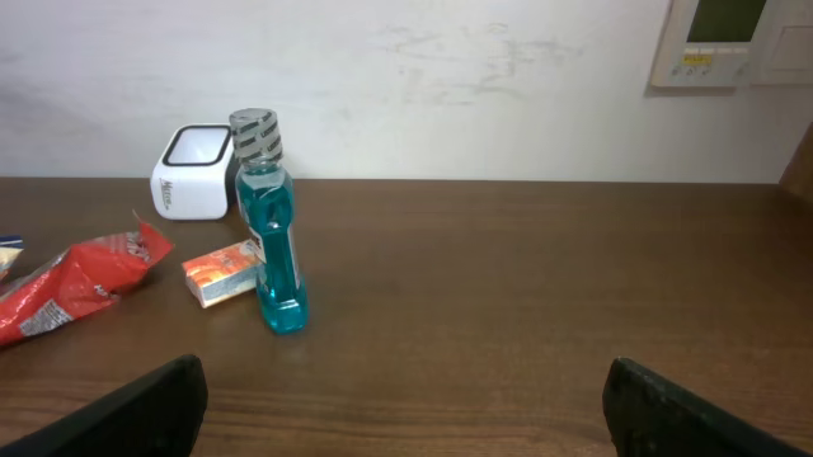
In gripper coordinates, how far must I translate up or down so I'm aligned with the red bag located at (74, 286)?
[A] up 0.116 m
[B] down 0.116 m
B
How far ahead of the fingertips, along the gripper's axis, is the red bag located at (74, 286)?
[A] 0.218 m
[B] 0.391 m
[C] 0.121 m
A
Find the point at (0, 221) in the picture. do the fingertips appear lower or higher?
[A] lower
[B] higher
A
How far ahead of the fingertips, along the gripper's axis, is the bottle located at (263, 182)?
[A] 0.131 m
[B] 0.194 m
B
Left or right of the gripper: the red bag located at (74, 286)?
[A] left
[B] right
A
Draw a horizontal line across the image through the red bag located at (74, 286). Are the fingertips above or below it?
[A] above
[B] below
B
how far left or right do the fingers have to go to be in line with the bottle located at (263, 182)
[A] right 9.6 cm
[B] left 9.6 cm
B
